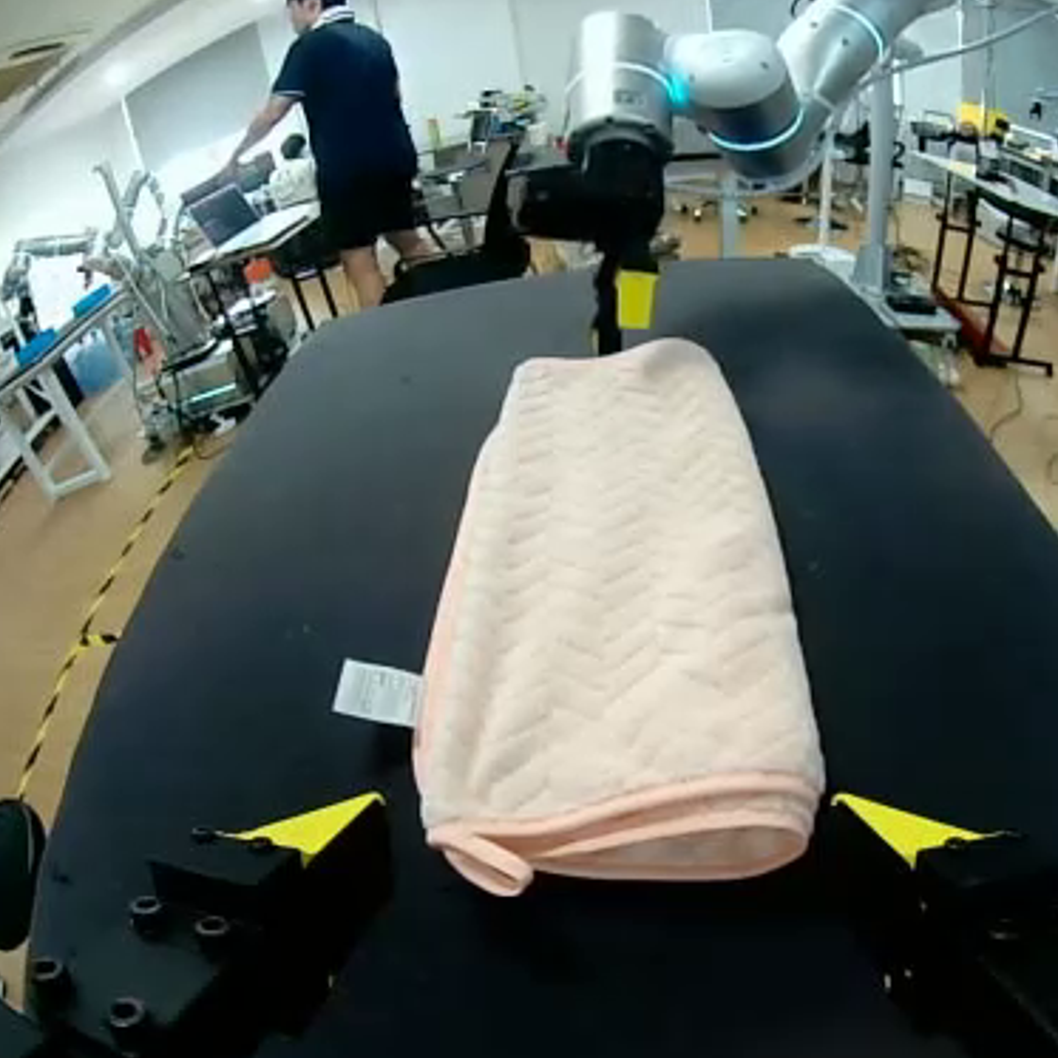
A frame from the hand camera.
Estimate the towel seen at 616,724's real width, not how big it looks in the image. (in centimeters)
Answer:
16.4 centimeters
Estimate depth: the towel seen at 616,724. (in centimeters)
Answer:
22.1 centimeters
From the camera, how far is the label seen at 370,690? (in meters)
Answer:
0.274 meters
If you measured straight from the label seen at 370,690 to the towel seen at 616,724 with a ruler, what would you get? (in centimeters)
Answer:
12.9 centimeters
